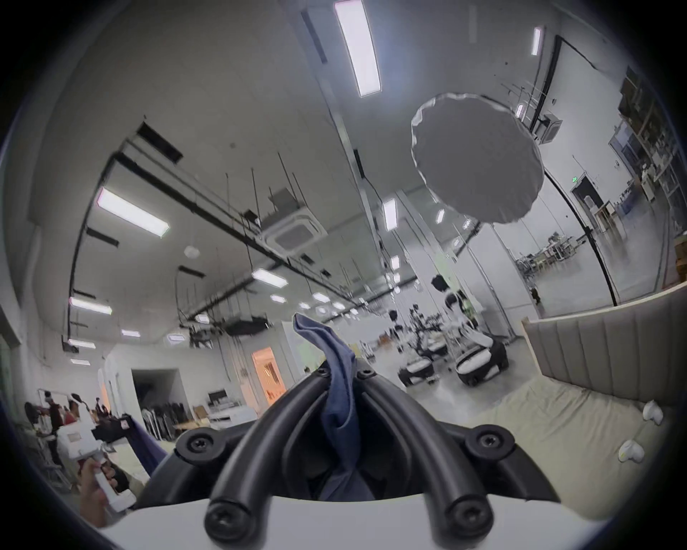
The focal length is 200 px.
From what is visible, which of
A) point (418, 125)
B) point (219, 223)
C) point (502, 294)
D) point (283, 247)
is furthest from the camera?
point (283, 247)

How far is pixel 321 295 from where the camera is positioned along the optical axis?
8753 mm

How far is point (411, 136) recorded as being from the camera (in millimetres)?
4744

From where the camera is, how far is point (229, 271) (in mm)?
6957

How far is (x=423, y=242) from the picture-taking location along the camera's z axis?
6.401m

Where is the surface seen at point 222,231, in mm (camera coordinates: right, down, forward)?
(-3544, -1272, 5192)

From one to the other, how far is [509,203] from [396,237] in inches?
245.19

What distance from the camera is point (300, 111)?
3.207 metres

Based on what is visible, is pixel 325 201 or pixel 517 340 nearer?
pixel 517 340

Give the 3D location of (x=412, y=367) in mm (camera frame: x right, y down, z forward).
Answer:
(1363, 1828, 3638)

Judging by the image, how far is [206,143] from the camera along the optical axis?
9.513 ft

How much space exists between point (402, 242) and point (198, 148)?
643.1 cm

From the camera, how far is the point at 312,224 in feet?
11.546

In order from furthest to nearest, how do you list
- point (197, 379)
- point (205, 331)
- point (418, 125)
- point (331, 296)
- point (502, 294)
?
point (331, 296)
point (205, 331)
point (197, 379)
point (502, 294)
point (418, 125)

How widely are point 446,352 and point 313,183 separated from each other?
18.807 ft

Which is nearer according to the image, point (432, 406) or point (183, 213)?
point (432, 406)

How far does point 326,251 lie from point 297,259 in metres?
1.256

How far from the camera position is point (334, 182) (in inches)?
217.50

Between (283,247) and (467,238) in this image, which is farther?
(467,238)

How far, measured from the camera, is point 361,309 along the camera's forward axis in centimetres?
941.7

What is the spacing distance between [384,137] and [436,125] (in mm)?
4735

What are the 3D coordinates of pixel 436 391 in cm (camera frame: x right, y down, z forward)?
(145.5, 182.7, 263.7)

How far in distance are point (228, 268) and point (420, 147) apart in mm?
7476
